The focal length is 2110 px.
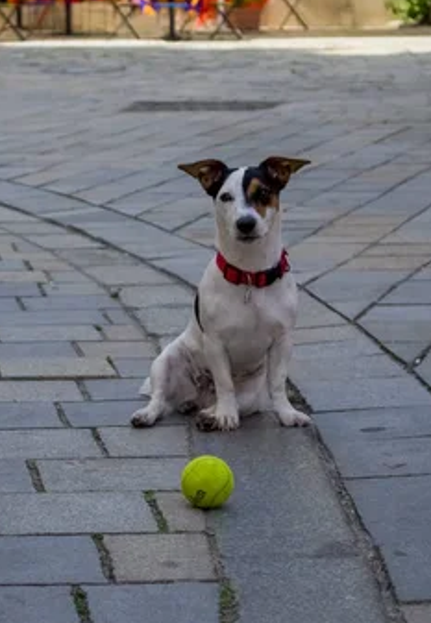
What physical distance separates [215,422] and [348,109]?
941cm

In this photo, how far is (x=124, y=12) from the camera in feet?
89.2

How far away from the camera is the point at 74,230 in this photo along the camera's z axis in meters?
9.14

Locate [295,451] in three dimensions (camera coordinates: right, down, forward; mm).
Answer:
(196, 346, 5208)

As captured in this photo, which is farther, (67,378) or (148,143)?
(148,143)

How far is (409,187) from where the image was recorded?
33.9ft

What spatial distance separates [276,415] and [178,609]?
63.5 inches

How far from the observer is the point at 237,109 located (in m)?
14.7

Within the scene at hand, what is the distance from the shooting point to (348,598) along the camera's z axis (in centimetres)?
403

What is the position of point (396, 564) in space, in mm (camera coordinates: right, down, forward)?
(362, 507, 4234)

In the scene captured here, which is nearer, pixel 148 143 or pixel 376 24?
pixel 148 143

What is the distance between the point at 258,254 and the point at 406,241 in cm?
327

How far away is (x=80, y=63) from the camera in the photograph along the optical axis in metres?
20.4

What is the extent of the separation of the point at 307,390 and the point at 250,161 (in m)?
5.47

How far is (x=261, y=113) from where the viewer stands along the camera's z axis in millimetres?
14272

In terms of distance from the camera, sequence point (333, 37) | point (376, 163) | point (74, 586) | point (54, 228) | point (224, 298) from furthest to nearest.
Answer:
1. point (333, 37)
2. point (376, 163)
3. point (54, 228)
4. point (224, 298)
5. point (74, 586)

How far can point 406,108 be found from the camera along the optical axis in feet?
48.5

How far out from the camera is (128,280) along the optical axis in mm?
7737

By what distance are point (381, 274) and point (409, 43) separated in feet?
52.9

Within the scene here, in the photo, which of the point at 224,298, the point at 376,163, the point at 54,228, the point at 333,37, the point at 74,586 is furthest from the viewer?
the point at 333,37

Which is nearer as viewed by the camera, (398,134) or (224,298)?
(224,298)

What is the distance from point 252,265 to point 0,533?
1246mm

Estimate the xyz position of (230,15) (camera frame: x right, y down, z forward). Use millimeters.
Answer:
(184, -3680, 26303)
